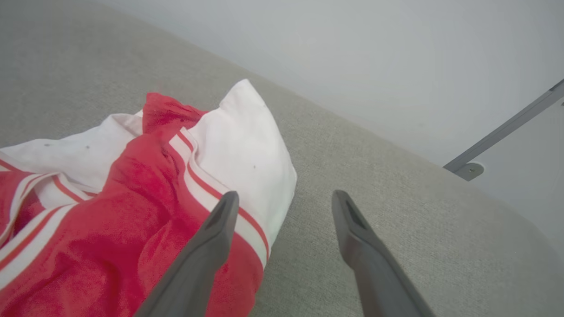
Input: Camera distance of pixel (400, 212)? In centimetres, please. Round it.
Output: 25
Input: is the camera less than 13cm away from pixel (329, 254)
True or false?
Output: false
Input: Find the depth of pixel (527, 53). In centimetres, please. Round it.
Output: 31
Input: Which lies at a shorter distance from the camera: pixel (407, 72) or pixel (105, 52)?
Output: pixel (105, 52)
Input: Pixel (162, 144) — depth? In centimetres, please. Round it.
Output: 17
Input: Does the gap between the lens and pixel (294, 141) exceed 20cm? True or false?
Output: true
